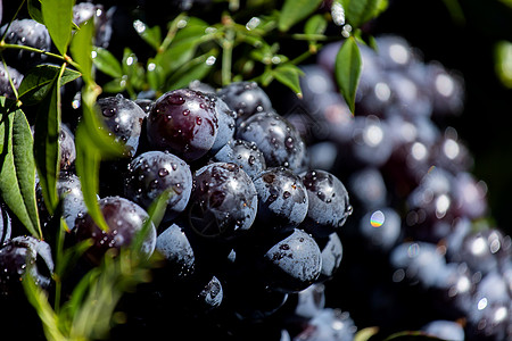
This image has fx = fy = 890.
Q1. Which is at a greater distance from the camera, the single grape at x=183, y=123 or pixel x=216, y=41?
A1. Pixel x=216, y=41.

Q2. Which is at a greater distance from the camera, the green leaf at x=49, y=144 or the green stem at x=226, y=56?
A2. The green stem.

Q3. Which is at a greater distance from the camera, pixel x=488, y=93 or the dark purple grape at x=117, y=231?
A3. Pixel x=488, y=93.

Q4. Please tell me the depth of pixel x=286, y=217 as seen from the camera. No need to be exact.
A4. 26 centimetres.

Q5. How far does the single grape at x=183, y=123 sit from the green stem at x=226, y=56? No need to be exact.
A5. 7 centimetres.

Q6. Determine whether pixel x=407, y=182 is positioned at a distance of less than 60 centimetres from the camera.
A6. Yep.

